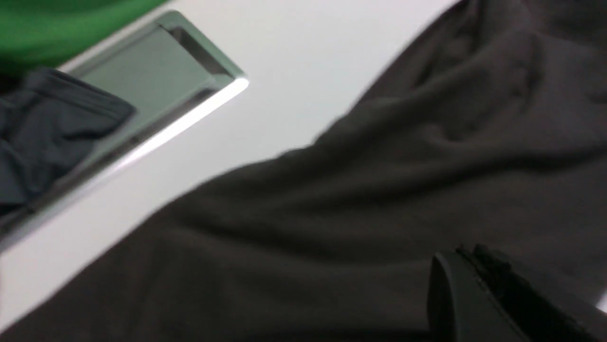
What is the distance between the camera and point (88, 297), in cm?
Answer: 27.6 centimeters
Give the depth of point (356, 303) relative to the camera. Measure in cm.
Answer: 26.7 centimeters
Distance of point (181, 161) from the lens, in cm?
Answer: 32.0 centimeters
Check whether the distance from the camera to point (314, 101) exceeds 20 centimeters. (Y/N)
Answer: Y
